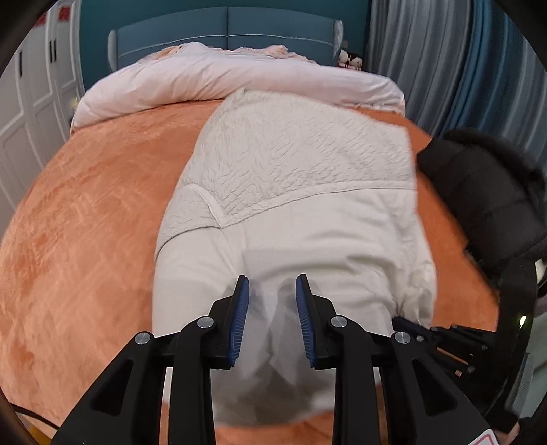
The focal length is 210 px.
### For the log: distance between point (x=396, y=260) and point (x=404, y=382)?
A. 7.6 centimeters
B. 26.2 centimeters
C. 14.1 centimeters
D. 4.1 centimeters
C. 14.1 centimeters

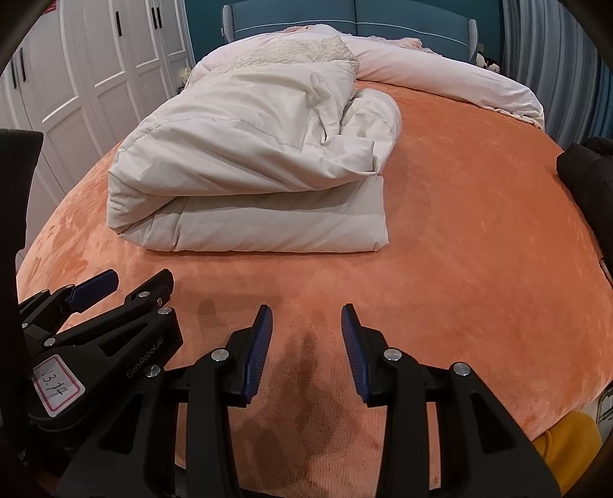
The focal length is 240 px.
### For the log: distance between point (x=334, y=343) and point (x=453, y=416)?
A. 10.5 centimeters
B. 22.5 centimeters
A. 10.5 centimeters

